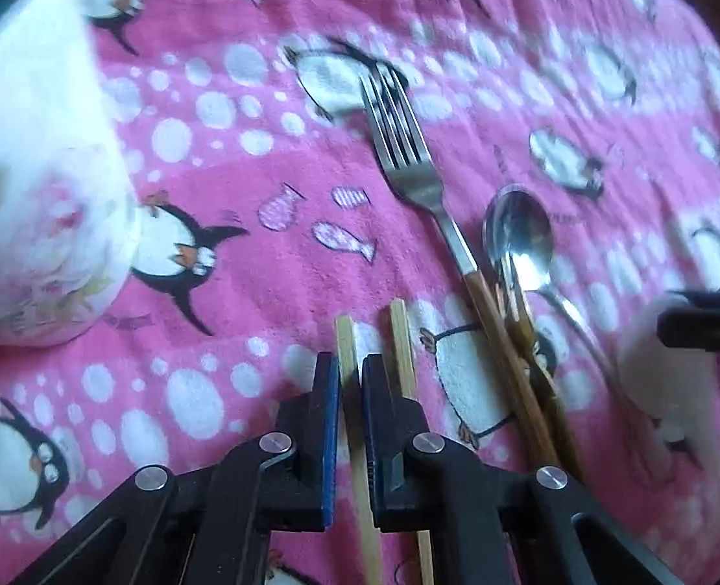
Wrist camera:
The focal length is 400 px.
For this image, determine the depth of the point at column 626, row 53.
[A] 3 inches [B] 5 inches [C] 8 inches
[C]
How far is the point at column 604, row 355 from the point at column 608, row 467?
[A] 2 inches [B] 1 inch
[A]
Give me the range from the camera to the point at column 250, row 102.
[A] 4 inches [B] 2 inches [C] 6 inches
[C]
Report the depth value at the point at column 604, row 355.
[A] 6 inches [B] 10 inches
[A]
